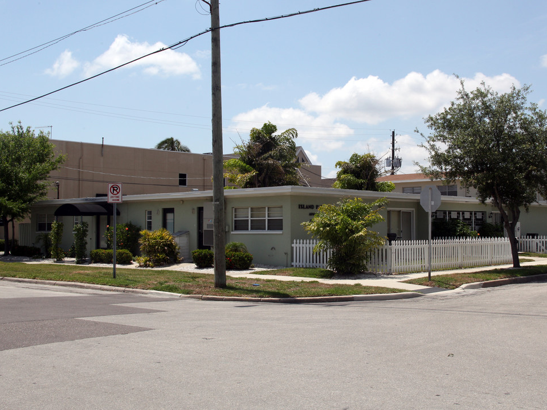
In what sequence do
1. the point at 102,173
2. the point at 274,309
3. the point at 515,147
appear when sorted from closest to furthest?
1. the point at 274,309
2. the point at 515,147
3. the point at 102,173

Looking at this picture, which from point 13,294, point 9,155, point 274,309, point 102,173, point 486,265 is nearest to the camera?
point 274,309

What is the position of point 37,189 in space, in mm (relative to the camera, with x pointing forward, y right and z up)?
(28138, -12221, 781)

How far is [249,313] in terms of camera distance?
10.5m

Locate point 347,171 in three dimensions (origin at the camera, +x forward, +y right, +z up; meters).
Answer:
(34.32, 4.74, 2.17)

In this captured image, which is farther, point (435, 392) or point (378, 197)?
point (378, 197)

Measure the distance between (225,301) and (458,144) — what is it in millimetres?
10279

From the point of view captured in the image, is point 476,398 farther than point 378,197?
No

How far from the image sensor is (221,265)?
14.0 metres

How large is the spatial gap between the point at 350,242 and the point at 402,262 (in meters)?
2.51

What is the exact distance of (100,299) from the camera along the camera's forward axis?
12.6 meters

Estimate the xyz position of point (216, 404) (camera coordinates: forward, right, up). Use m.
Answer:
(4.79, -0.51, -1.77)

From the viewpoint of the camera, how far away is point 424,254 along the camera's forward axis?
18.6m

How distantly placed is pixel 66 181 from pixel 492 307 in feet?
120

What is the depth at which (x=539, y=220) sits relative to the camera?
32.8 m

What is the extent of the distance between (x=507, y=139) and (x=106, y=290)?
1360cm

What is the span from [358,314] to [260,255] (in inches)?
422

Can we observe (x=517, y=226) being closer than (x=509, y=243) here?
No

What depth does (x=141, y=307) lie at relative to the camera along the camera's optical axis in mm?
11333

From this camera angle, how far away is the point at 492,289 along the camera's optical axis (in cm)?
1504

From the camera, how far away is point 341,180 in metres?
33.9

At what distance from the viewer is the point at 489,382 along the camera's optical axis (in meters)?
5.44

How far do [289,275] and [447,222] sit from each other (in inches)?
482
